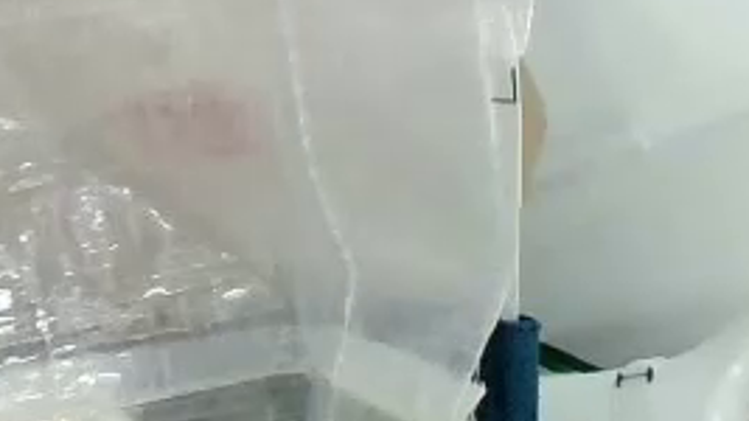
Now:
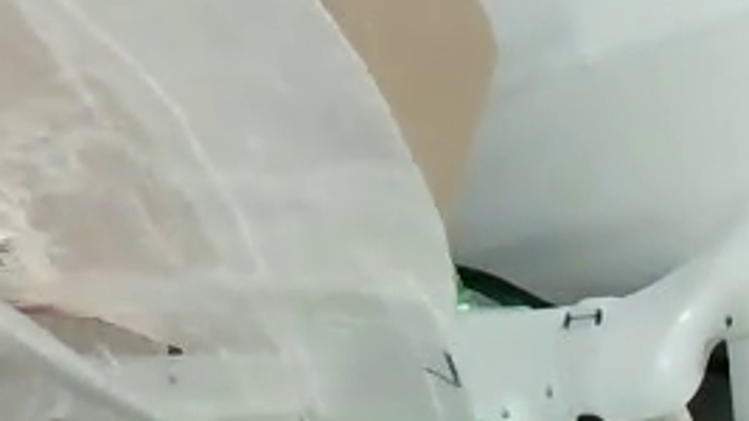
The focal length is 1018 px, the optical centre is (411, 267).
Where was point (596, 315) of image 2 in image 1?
[647, 373]
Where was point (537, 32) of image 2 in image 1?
[587, 119]
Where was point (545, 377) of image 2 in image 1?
out of view
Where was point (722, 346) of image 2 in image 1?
out of view
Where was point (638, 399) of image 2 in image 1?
out of view
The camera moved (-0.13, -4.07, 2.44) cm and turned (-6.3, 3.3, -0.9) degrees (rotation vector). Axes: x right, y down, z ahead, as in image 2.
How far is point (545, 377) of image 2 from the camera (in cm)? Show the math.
Same point in image 1: out of view, so can't triangulate
Estimated depth ≈ 83.8 cm
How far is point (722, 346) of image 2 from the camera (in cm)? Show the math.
Same point in image 1: out of view, so can't triangulate
Estimated depth ≈ 81.6 cm
